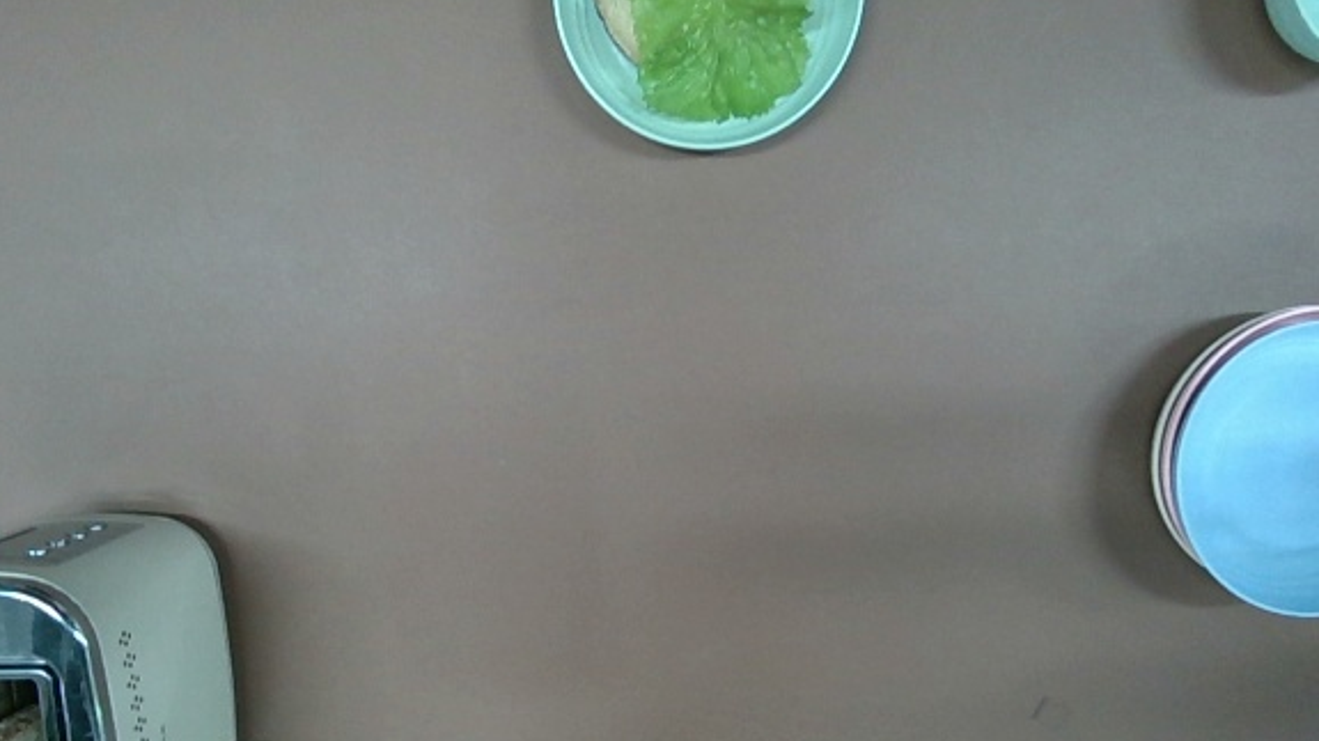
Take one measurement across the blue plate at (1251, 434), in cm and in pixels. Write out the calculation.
Physical span ≈ 16.8 cm
Edge pixels: (1246, 347), (1246, 599)
Span in pixels = 599 − 347 = 252 px
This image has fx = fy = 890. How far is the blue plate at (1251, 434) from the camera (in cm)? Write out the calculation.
Depth = focal length × physical span / span in pixels = 890 × 16.8 / 252 = 59.3 cm
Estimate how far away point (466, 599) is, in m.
0.646
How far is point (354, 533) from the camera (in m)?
0.640
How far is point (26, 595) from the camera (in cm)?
47.4
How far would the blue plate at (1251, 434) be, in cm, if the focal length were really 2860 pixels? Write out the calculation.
Depth = focal length × physical span / span in pixels = 2860 × 16.8 / 252 = 190.7 cm
